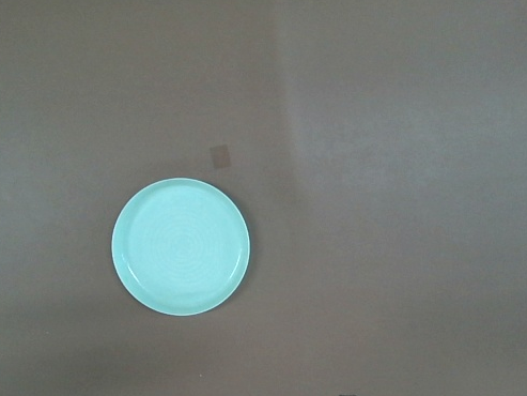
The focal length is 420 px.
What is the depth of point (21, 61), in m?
0.55
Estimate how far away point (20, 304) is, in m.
0.58
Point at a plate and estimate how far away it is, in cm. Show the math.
Position in the image: (180, 235)
Edges: (112, 246), (249, 246)
Size in the image = 249 - 112 = 137 px
Actual size ≈ 18.7 cm
Distance = focal length * actual size / size in the image = 420 * 18.7 / 137 = 57.3 cm
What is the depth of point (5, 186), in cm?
56.3
